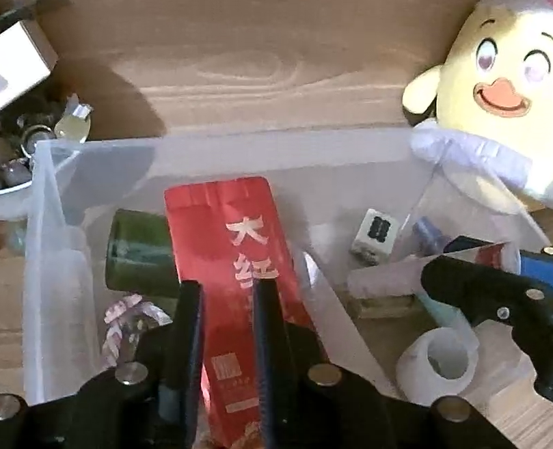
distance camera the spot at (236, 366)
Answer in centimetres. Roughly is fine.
17 cm
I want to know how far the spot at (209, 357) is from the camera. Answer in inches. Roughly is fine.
7 in
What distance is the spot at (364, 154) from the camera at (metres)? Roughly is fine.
0.26 m
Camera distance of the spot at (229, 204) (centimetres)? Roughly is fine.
20 cm
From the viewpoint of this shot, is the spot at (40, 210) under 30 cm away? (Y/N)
Y
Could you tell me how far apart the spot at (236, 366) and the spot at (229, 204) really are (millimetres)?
78 mm
